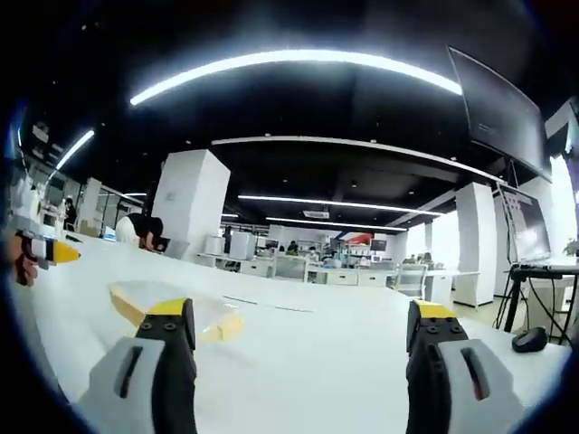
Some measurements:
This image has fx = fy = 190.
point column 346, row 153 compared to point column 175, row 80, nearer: point column 175, row 80
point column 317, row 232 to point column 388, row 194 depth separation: 0.76 m
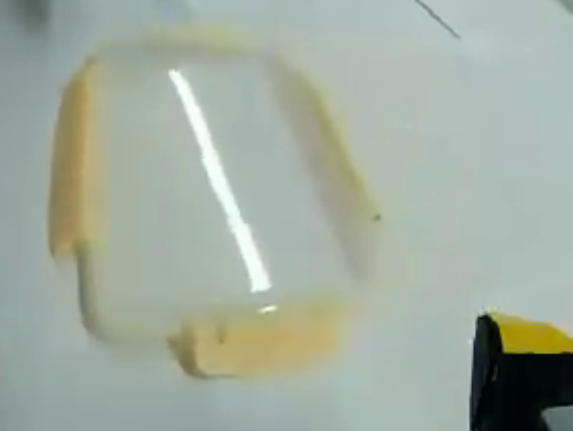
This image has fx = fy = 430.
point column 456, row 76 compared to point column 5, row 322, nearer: point column 5, row 322
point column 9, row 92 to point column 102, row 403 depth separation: 0.07 m
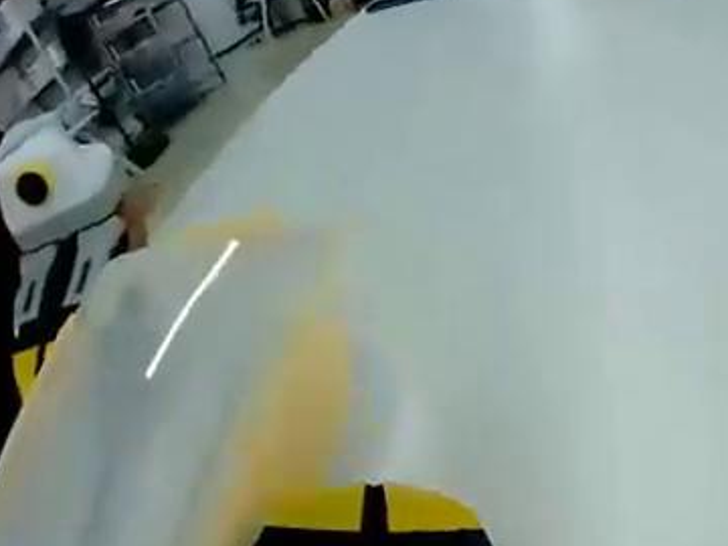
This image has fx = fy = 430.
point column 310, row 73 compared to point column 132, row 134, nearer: point column 310, row 73
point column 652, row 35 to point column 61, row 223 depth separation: 0.15 m
